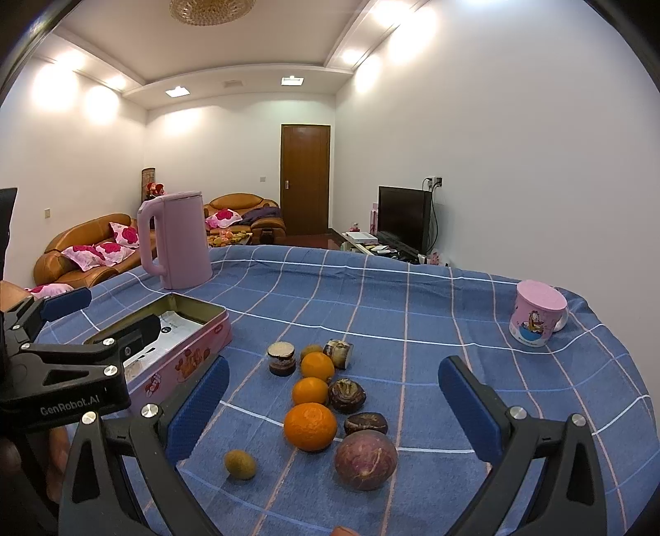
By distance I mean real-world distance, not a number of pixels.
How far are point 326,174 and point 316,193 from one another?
41.4cm

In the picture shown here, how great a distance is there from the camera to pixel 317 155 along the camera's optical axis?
4.14m

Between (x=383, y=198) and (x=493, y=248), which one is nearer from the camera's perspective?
(x=493, y=248)

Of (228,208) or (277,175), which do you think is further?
(277,175)

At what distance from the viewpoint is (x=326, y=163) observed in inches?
166.91

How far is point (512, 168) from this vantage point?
3.062 feet

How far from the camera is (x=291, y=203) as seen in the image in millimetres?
4343

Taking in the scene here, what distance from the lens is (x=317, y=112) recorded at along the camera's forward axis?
3.82 meters

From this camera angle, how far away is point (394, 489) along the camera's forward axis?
151mm

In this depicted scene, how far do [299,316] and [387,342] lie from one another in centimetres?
15.1

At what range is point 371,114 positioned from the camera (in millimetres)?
2485

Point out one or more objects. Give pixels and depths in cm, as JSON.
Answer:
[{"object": "small jar", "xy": [281, 358], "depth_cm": 27.8}, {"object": "purple passion fruit", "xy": [365, 459], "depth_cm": 14.4}, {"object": "small brownish-green fruit", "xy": [240, 464], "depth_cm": 15.2}, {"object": "pink cartoon mug", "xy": [535, 318], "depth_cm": 30.4}]

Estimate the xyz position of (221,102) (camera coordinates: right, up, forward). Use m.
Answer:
(-1.971, 3.204, 3.307)

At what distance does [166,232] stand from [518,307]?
69.9 centimetres

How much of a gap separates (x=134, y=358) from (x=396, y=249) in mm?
1923

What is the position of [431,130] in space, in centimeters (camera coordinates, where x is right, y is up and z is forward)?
(73.2, 114.5, 153.6)

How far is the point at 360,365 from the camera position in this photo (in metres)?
0.31

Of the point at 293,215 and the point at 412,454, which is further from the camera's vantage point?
the point at 293,215
